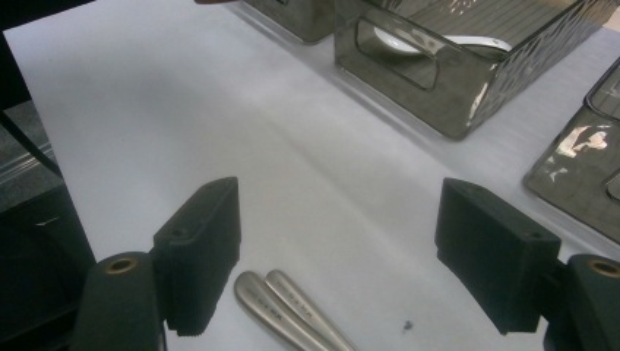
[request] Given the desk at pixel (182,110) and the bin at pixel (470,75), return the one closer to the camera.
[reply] The bin, it seems.
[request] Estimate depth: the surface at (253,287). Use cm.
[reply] Somewhere near 19.4 centimeters.
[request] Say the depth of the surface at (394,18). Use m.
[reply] It's 0.227 meters away.
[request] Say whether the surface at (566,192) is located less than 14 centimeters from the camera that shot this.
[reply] no
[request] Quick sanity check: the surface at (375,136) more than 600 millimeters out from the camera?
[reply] no
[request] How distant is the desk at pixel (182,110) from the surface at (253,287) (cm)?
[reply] I'd say 18.6 centimeters.
